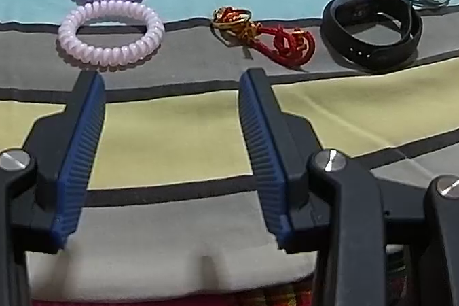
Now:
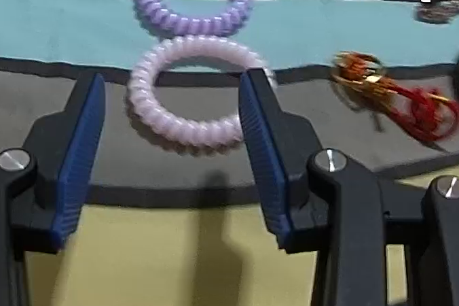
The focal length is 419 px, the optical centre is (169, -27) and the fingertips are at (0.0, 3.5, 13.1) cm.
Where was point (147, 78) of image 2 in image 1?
[71, 26]
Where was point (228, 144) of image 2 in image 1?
[125, 63]
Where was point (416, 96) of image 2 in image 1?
[279, 32]
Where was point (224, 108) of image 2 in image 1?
[125, 41]
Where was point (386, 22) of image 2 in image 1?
out of view
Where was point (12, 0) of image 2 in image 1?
out of view
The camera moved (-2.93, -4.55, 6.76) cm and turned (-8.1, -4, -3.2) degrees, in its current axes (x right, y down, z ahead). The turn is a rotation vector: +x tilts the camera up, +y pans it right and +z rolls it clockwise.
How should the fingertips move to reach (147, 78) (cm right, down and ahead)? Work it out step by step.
Match in image 1: (71, 26)
Lens distortion: small
With the camera's turn undone = (71, 26) rotated by (8.1, 4, 3.2) degrees = (101, -38)
Disparity in y = -38 - 78 = -116 px
Pixels from centre = -38 - (-27) = -11 px
Depth = (focal length * move down - pixels from centre * move ahead) / disparity = (419 * (-4.55) - (-11) * 6.76) / (-116) = (-1906.45 - (-74.36)) / (-116) = -1832.09 / (-116) = 15.8 cm
Right of the camera = (x - centre x) * depth / focal length = (147 - 169) * 15.8 / 419 = -0.8 cm
Down from the camera = (y - centre y) * depth / focal length = (78 - (-27)) * 15.8 / 419 = 4.0 cm
From the fingertips = (right, down, depth) - fingertips = (-0.8, 4.0, 15.8) - (0.0, 3.5, 13.1) = (-0.8, 0.5, 2.7) cm
Would closing now pinch that exact spot? no
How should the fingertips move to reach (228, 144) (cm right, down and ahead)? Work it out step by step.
Match in image 1: (125, 63)
Lens distortion: large, but it has little effect on this depth
With the camera's turn undone = (125, 63) rotated by (8.1, 4, 3.2) degrees = (152, 0)
Disparity in y = 0 - 144 = -144 px
Pixels from centre = 0 - (-27) = 27 px
Depth = (focal length * move down - pixels from centre * move ahead) / disparity = (419 * (-4.55) - 27 * 6.76) / (-144) = (-1906.45 - 182.52) / (-144) = -2088.97 / (-144) = 14.5 cm
Right of the camera ≈ 2.2 cm
Down from the camera ≈ 6.3 cm
From the fingertips = (right, down, depth) - fingertips = (2.2, 6.3, 14.5) - (0.0, 3.5, 13.1) = (2.2, 2.8, 1.4) cm
Would closing now pinch that exact spot? no
